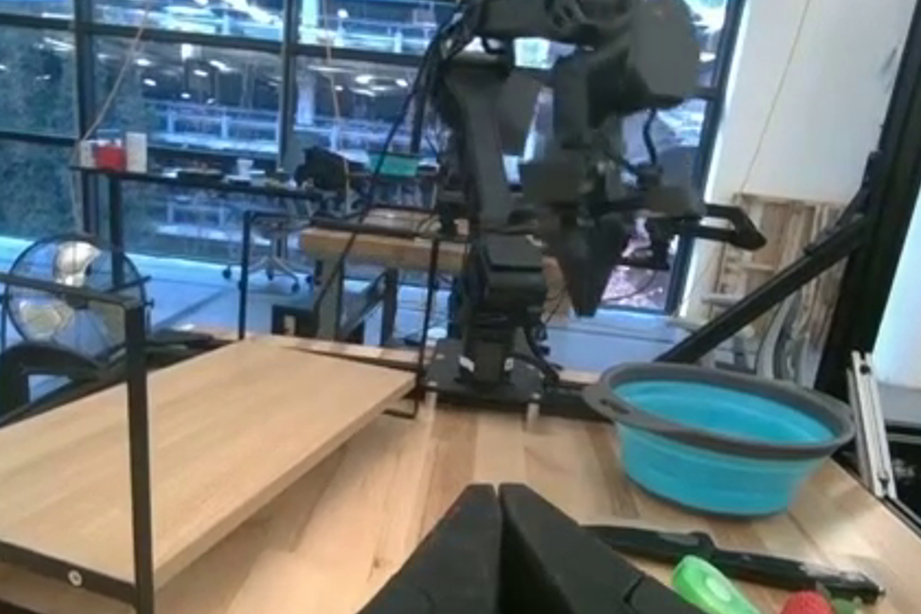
### Which thirds line would the wooden board at 25,485 have to cross the centre of the frame to reach: left or right?
right

### With pixel x increasing to the right, is the wooden board at 25,485's x-coordinate minus the image centre's x negative or positive?
negative

### Should a stitched panorama frame go on the left or right edge to reveal more space on the knife at 663,547's side of the gripper?
right

